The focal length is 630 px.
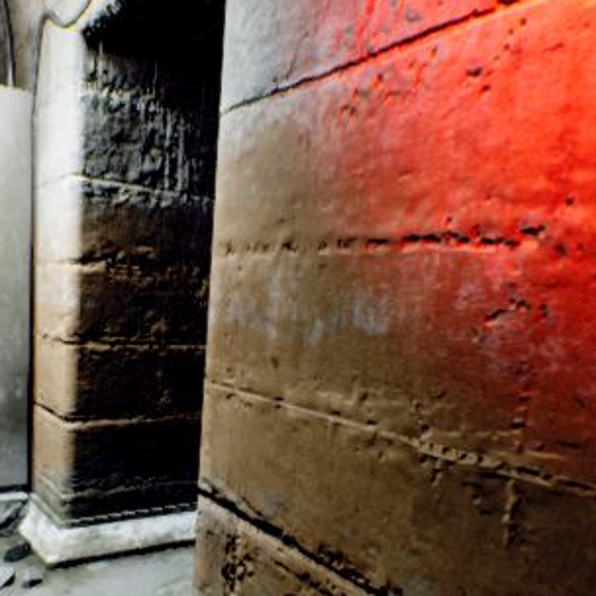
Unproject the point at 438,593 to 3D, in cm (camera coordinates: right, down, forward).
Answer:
(23, 50, 104)

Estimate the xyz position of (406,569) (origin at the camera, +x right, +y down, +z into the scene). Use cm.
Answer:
(19, 48, 109)

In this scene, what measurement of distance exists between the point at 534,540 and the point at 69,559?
2.07m

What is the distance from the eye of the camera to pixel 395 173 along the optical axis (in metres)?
1.19

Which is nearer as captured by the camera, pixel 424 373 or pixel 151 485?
pixel 424 373

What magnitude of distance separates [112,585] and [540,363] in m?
1.98

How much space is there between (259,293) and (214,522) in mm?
613

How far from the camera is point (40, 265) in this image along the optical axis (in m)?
2.77

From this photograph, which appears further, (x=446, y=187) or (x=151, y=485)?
(x=151, y=485)

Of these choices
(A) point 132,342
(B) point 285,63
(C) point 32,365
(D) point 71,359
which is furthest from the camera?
(C) point 32,365

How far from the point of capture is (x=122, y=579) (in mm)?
2328

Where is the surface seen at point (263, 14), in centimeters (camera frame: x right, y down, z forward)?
(-9, -62, 153)

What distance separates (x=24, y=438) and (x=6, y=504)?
317mm

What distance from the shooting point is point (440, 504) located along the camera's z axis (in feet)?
3.46

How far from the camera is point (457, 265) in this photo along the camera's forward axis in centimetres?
108

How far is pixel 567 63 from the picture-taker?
0.98 meters

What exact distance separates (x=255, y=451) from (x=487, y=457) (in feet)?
1.98

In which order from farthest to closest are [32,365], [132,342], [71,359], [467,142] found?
[32,365], [132,342], [71,359], [467,142]

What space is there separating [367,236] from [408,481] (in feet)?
1.49

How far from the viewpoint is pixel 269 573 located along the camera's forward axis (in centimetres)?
138

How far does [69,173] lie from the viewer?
2.49 metres

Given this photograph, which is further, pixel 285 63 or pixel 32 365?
pixel 32 365

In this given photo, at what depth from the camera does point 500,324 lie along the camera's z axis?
101cm
